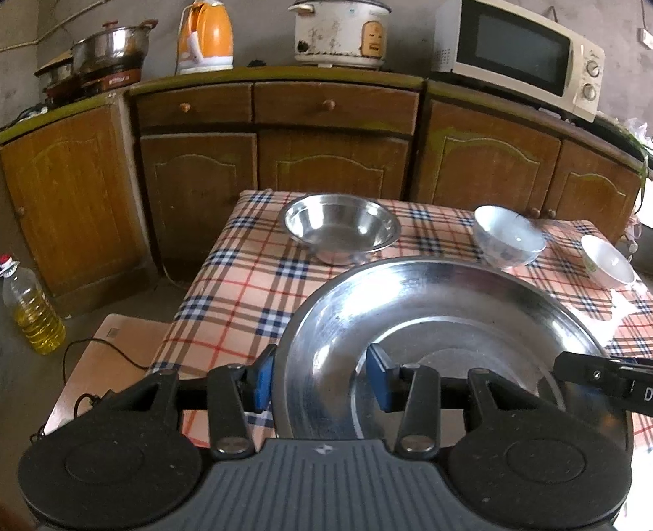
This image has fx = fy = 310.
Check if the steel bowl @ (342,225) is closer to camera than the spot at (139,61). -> yep
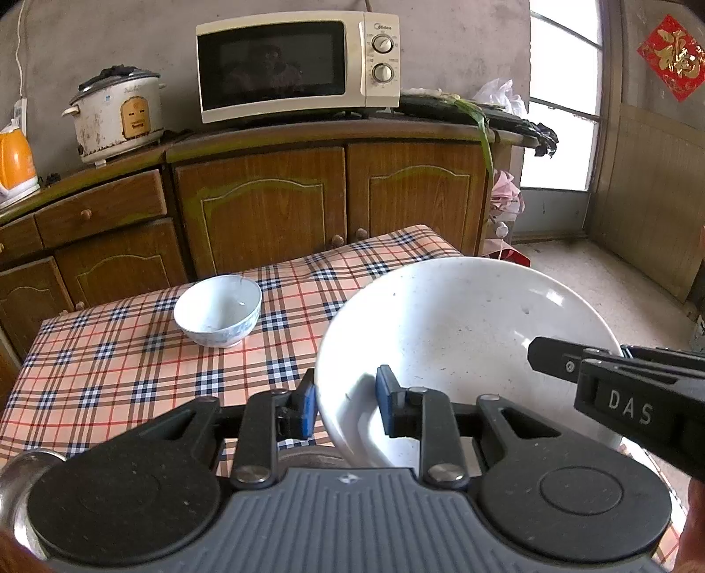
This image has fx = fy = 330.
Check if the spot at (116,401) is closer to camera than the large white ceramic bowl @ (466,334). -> nope
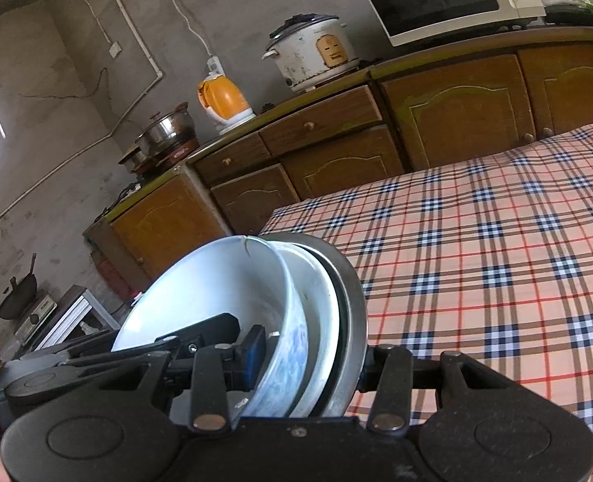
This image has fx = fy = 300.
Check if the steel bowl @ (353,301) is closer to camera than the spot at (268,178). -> yep
